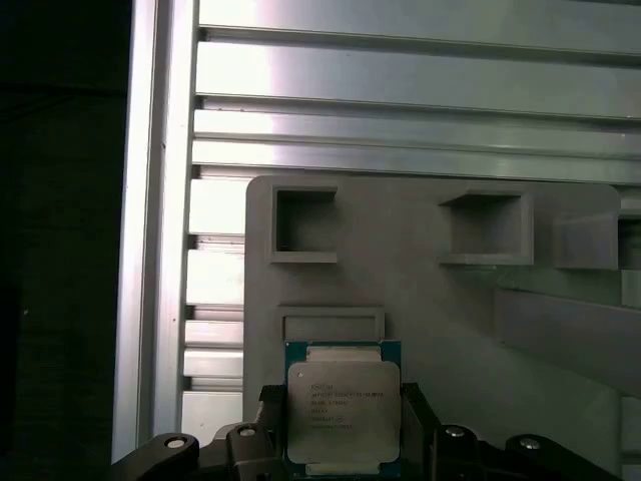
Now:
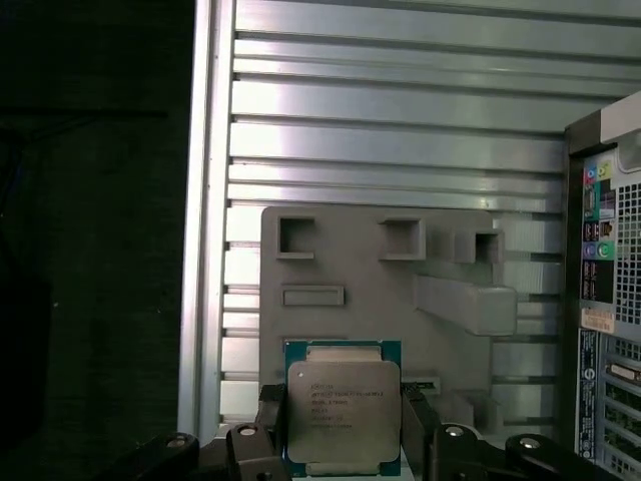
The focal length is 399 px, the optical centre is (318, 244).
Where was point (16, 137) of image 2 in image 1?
out of view
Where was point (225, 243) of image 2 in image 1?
[189, 236]
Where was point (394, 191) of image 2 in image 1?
[460, 154]
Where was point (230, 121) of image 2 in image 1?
[197, 39]
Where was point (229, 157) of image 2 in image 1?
[196, 97]
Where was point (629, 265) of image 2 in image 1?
out of view
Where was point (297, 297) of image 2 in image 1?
[306, 326]
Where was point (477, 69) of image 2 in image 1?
out of view
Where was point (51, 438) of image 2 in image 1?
[20, 464]
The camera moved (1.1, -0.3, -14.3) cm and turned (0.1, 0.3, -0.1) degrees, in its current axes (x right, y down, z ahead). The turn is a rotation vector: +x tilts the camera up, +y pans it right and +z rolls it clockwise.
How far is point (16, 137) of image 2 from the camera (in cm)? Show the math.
In image 1: out of view, so can't triangulate
Depth ≈ 108.7 cm
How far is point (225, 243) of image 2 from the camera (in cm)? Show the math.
In image 1: (189, 236)
Lens distortion: small
With the camera's turn undone = (189, 236) rotated by (-0.1, -0.3, 0.1) degrees = (187, 236)
Parallax in x = 187 − 225 = -38 px
Pixels from centre = 187 − 318 = -131 px
Depth = (focal length × move right − pixels from centre × move ahead) / parallax = (399 × 1.1 − (-131) × (-14.3)) / (-38) = (438.9 − 1873.3) / (-38) = -1434.4 / (-38) = 37.7 cm
